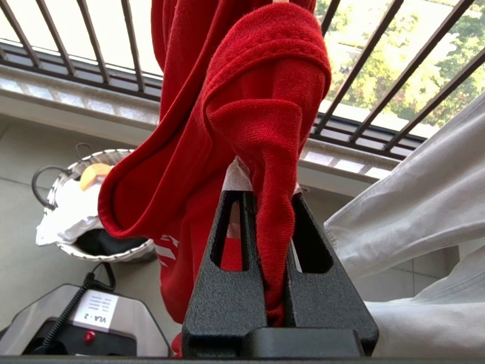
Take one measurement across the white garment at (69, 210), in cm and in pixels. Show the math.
Actual size ≈ 19.3 cm
Endpoints: (69, 180), (69, 243)
Size in pixels = 243 - 180 = 63 px
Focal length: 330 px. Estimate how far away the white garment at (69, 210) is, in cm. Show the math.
Depth = focal length × actual size / size in pixels = 330 × 19.3 / 63 = 101.1 cm
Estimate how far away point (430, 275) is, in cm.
116.9
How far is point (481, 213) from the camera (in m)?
0.41
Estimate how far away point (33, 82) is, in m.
1.15
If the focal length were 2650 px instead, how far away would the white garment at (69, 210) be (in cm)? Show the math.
Depth = focal length × actual size / size in pixels = 2650 × 19.3 / 63 = 811.8 cm
